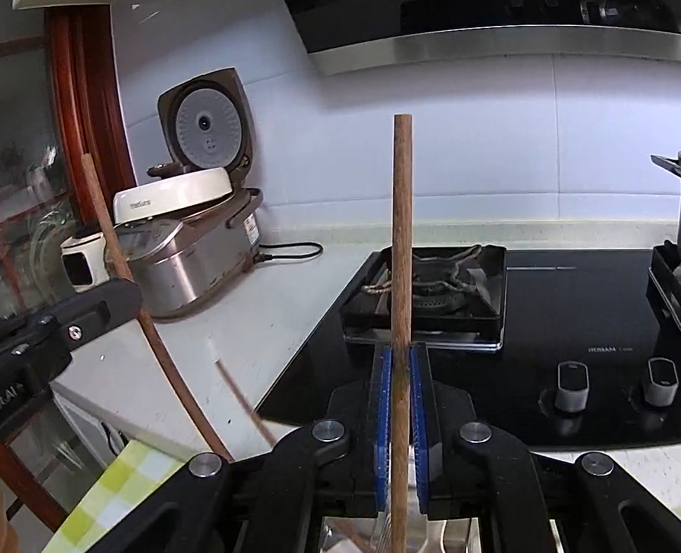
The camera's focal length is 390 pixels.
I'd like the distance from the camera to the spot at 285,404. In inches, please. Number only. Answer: 17.3
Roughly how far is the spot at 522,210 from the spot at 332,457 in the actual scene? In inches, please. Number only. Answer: 29.7
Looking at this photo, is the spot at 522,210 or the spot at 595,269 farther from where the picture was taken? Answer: spot at 522,210
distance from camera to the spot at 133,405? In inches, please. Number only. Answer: 19.2
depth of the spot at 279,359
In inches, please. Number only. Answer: 20.9
